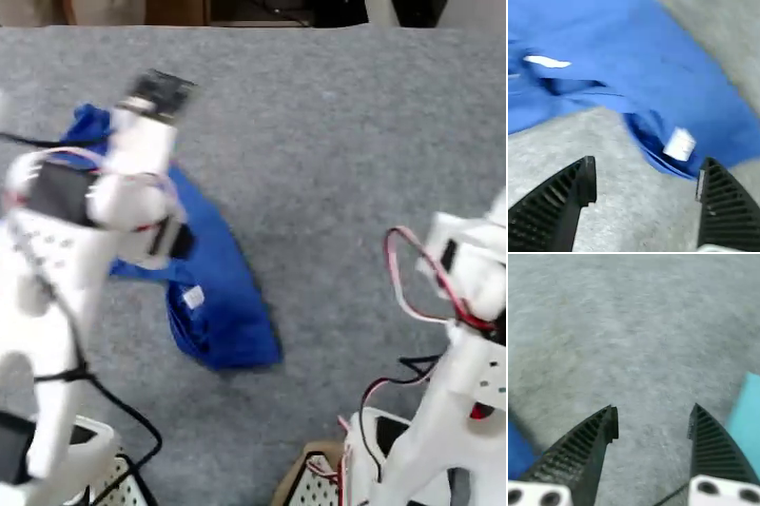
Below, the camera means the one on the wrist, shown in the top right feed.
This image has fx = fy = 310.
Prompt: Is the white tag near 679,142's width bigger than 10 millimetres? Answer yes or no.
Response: Yes

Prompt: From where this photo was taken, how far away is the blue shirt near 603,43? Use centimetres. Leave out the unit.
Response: 26.4

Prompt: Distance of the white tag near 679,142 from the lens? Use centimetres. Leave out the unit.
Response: 26.4

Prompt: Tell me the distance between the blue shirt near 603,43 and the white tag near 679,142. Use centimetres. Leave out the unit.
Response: 10.5

